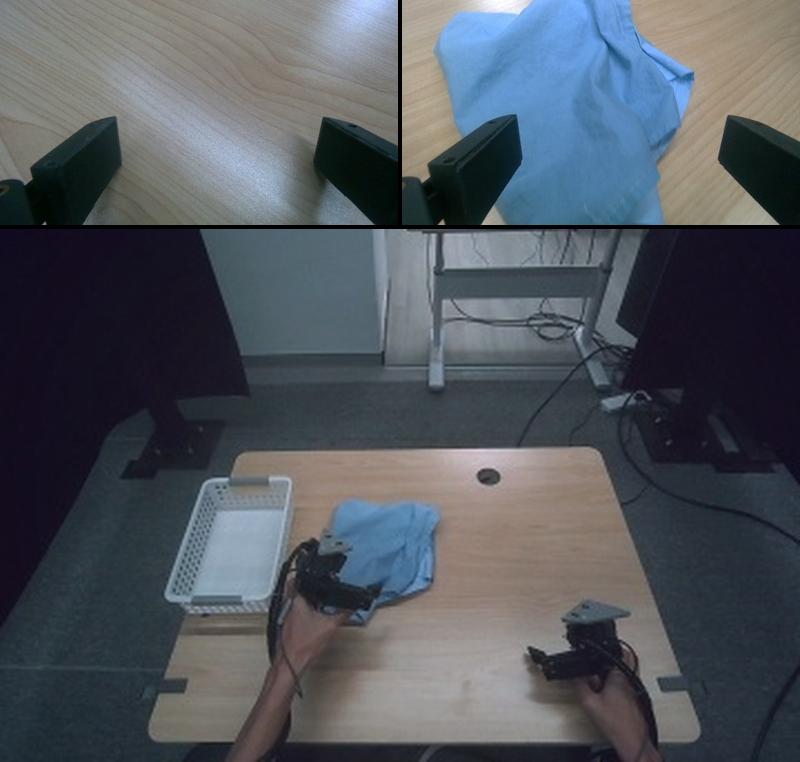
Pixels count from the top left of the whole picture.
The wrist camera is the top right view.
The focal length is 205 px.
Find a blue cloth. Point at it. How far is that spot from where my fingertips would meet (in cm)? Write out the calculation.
Where the fingertips would meet: at (618, 126), depth ≈ 11.4 cm
Blue cloth: at (581, 107), depth ≈ 16.1 cm
Forward = object depth - fingertip depth = 16.1 - 11.4 = 4.7 cm
Right of the fingertips ≈ -2.5 cm
Down from the fingertips ≈ -1.2 cm
Distance = √(forward² + right² + down²) = √(4.7² + (-2.5)² + (-1.2)²) = 5.5 cm
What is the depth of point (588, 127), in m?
0.15
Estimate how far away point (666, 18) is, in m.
0.26
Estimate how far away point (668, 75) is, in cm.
19.7
